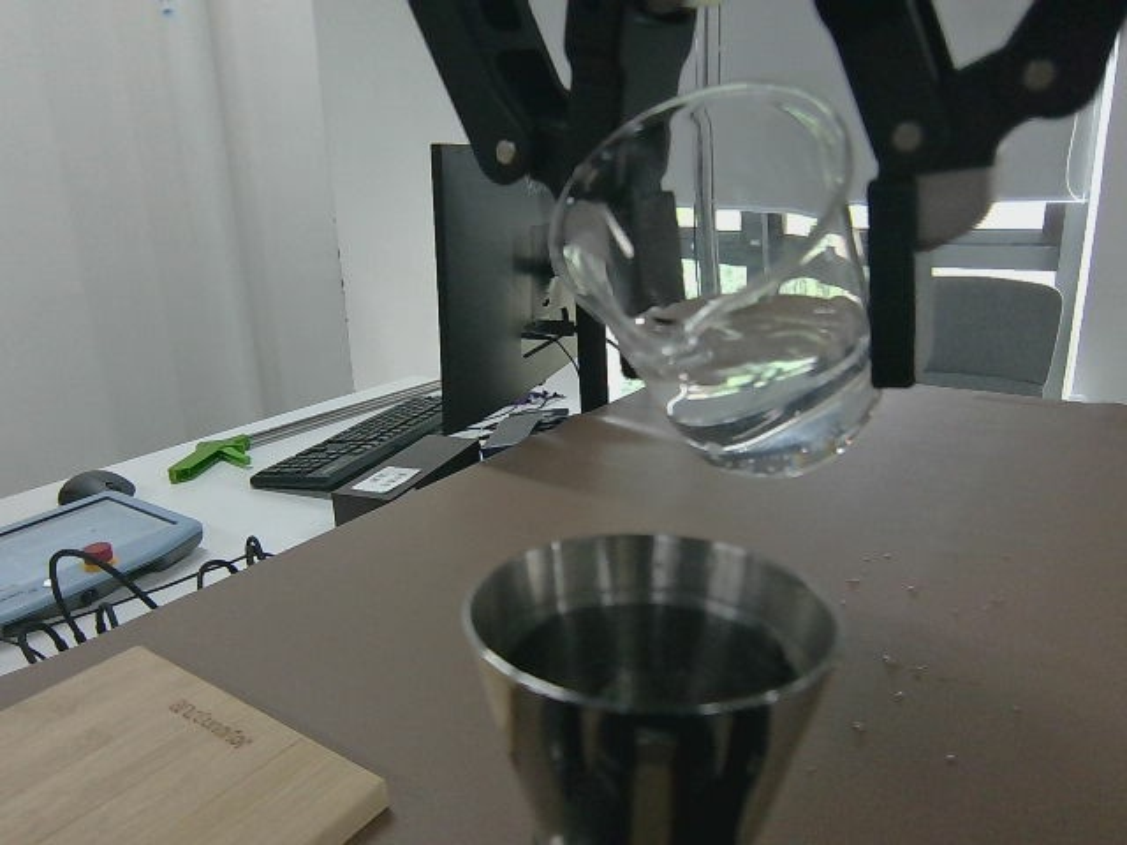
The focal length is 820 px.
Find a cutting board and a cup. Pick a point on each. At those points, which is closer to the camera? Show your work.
Cutting board: pixel (131, 752), depth ~ 44.5 cm
Cup: pixel (701, 233), depth ~ 14.7 cm
Depths: 14.7 < 44.5
Answer: cup
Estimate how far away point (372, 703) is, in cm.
50.9
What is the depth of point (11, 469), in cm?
230.5
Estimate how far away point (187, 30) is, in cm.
223.9
